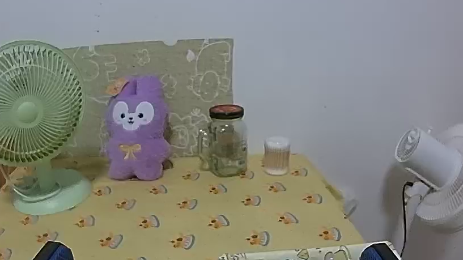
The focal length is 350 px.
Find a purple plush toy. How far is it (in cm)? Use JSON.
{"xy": [136, 130], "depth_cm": 70.5}
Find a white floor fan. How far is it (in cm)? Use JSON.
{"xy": [448, 175], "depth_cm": 68.9}
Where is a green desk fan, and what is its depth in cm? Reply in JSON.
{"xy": [29, 127], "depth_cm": 50.4}
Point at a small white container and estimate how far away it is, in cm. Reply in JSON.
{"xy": [276, 156], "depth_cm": 73.0}
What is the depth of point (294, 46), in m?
0.76
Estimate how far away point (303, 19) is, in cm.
74.2
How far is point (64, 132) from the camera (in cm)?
56.5
